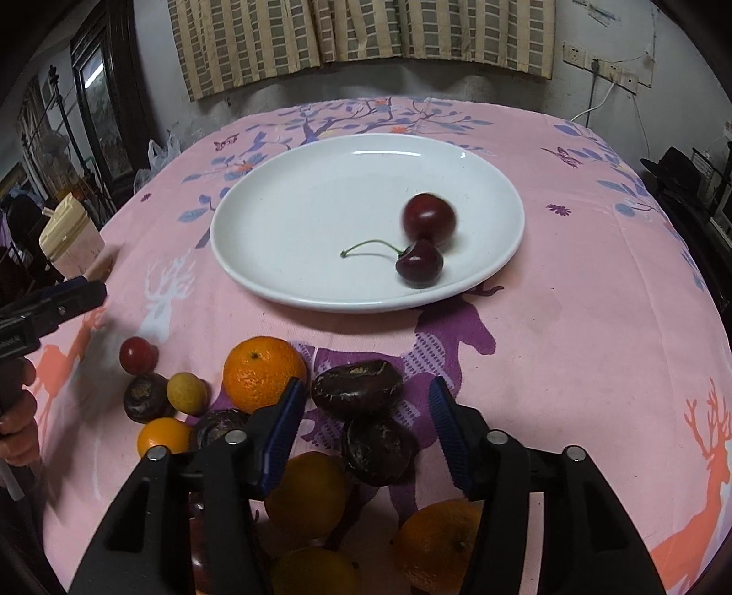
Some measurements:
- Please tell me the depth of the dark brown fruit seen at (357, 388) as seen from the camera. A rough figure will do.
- about 0.12 m
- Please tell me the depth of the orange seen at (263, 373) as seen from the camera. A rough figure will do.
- about 0.13 m
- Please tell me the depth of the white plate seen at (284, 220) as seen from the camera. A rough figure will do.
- about 0.24 m
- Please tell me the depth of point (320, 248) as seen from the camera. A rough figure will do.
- about 0.21 m
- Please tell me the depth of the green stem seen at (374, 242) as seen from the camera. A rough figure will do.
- about 0.21 m
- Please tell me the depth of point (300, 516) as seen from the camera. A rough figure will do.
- about 0.09 m
